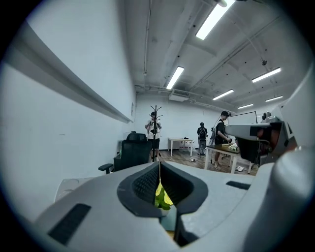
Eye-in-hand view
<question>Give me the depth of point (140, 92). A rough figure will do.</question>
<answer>13 feet</answer>
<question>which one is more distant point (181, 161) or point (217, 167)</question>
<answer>Point (181, 161)</answer>
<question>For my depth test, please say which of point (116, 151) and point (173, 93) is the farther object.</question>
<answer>Point (173, 93)</answer>
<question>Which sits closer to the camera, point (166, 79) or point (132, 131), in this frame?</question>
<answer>Point (166, 79)</answer>
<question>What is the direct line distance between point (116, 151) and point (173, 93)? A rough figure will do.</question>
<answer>11 feet</answer>
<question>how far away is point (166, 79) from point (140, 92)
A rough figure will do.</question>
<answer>6 feet</answer>
